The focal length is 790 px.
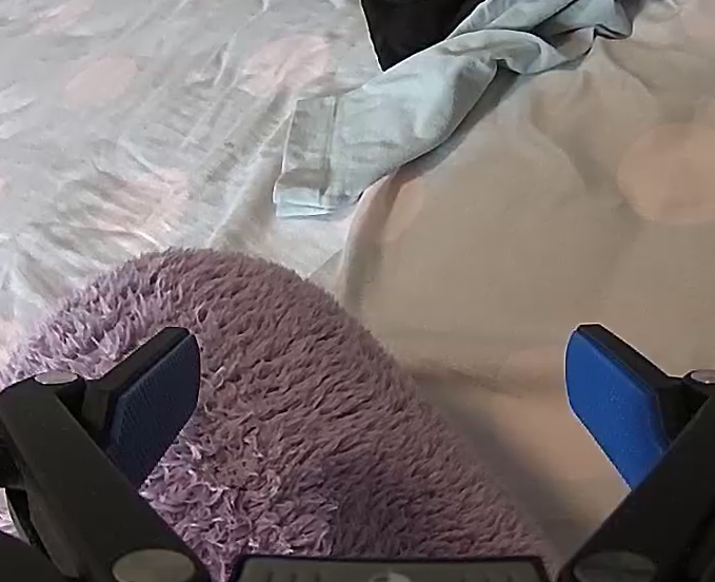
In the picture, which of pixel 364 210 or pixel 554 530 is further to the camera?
pixel 364 210

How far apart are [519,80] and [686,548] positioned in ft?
1.389

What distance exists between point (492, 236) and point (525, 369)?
0.082 meters

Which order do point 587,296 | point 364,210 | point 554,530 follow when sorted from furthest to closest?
point 364,210 → point 587,296 → point 554,530

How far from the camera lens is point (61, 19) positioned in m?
0.733

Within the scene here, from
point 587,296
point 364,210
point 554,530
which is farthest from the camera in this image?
point 364,210

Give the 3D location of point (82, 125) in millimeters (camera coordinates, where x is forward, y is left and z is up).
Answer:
(589, 220, 125)

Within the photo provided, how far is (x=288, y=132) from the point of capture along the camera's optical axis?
502 millimetres

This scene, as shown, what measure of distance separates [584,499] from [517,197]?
0.169 metres

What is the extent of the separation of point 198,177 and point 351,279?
0.160 metres

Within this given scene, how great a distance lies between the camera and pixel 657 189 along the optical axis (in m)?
0.378

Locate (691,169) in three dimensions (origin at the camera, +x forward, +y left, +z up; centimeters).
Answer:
(37.9, -17.3, 5.9)

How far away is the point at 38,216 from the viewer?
1.748 feet

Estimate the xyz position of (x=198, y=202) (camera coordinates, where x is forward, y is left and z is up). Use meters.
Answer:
(0.490, 0.101, 0.054)

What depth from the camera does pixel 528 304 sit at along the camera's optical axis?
0.364 m

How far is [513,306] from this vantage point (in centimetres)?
36.5

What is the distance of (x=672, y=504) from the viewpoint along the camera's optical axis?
7.5cm

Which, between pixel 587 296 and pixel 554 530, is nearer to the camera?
pixel 554 530

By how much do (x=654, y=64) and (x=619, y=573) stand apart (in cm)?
42.3

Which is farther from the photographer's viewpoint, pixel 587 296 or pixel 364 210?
pixel 364 210

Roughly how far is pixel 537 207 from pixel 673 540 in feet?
1.107

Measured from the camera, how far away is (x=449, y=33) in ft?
1.647

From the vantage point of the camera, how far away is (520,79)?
0.458m
